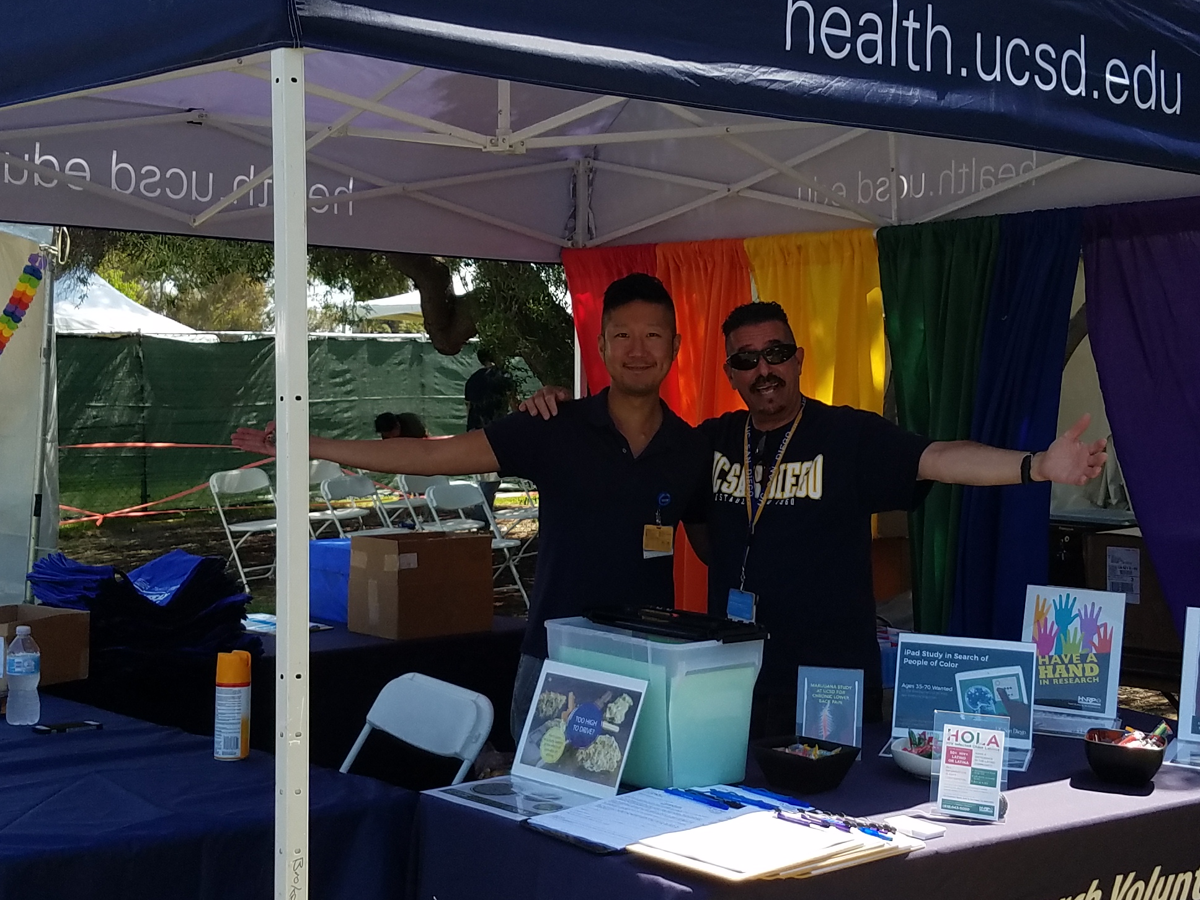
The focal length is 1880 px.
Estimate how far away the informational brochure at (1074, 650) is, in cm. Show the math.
Endpoints: (1074, 588), (1074, 734)
True size ≈ 30.2 cm
Size in pixels = 734 − 588 = 146 px
Depth = focal length × true size ÷ size in pixels = 1880 × 30.2 ÷ 146 = 388.9 cm
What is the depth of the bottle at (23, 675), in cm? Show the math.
Endpoints: (23, 624), (22, 725)
True size ≈ 21.5 cm
Size in pixels = √((23 − 22)² + (725 − 624)²) = 101 px
Depth = focal length × true size ÷ size in pixels = 1880 × 21.5 ÷ 101 = 400.2 cm
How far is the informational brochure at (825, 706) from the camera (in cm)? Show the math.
Endpoints: (830, 667), (830, 742)
True size ≈ 14.2 cm
Size in pixels = 742 − 667 = 75 px
Depth = focal length × true size ÷ size in pixels = 1880 × 14.2 ÷ 75 = 355.9 cm
